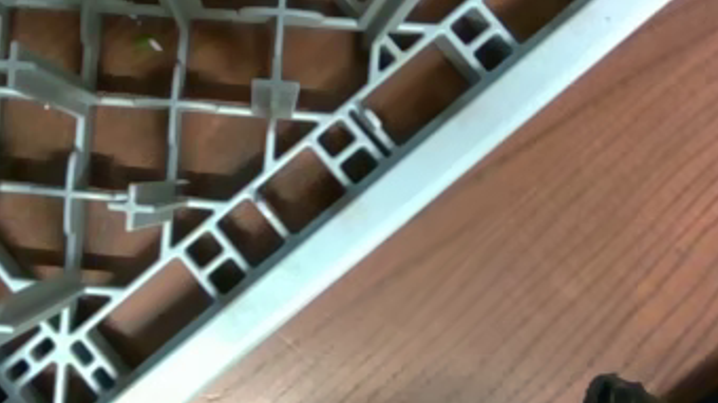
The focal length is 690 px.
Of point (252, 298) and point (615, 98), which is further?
point (615, 98)

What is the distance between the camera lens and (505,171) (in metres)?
0.297

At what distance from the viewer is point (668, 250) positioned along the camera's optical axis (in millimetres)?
307

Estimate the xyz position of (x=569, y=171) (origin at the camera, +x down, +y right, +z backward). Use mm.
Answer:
(-12, 83, -301)

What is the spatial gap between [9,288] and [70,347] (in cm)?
3.7

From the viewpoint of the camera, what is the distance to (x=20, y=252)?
26.4 cm

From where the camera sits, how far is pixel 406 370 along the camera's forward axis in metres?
0.294

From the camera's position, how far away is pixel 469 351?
297mm

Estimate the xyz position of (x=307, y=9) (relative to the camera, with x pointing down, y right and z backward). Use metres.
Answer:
(-0.077, -0.021, -0.275)

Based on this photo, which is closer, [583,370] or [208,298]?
[208,298]

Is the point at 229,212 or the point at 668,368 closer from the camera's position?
the point at 229,212

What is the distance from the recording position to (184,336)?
253 mm

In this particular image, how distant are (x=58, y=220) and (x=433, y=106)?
160 mm

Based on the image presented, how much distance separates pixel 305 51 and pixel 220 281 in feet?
0.322

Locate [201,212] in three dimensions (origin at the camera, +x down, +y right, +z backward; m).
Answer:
(0.004, -0.064, -0.271)

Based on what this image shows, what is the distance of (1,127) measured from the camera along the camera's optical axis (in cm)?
26.0

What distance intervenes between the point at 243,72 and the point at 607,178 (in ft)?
0.506

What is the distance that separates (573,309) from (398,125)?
10.5 centimetres

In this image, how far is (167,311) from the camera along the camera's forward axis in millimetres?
272

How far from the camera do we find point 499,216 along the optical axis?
0.974 ft

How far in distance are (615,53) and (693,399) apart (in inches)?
5.70
